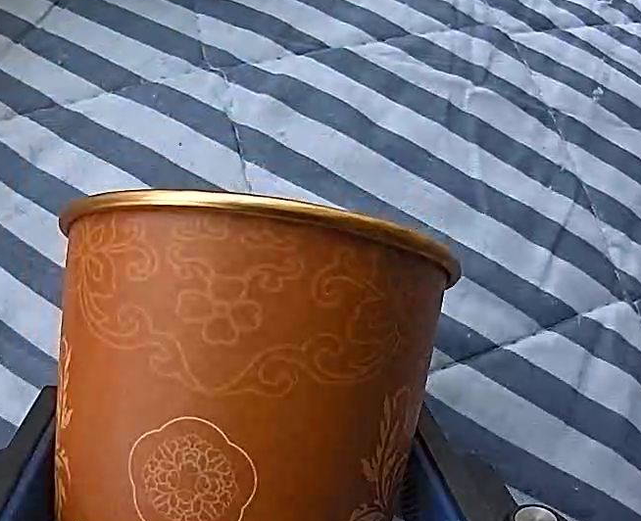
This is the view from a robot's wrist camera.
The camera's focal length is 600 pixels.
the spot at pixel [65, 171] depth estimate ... 16.2 cm
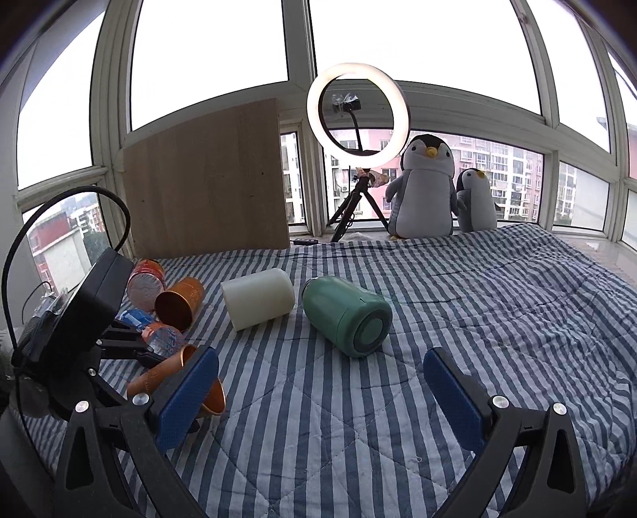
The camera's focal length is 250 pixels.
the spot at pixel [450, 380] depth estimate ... 7.7 cm
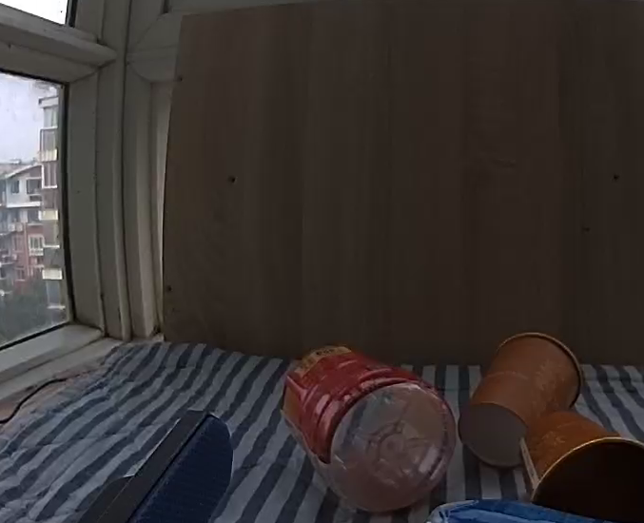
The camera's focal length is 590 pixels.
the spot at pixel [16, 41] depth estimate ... 55.1 cm
